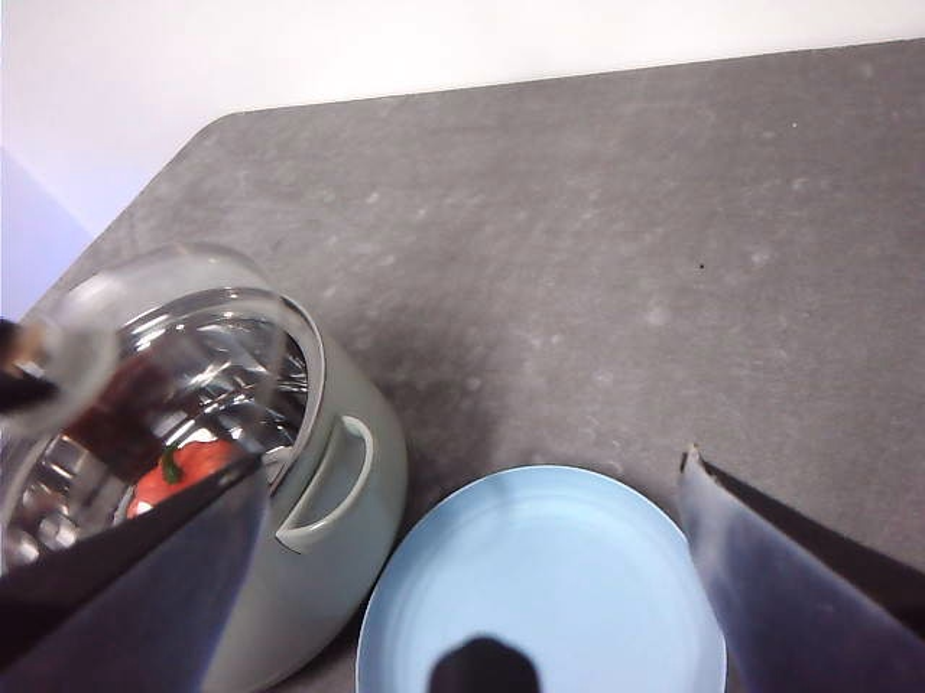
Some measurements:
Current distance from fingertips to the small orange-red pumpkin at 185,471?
34.0 centimeters
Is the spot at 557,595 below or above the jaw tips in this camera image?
below
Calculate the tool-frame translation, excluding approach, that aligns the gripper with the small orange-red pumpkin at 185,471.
left 18.2 centimeters, down 15.3 centimeters
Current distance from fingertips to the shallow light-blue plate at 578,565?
28.1 centimeters
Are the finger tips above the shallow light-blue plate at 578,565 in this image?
yes
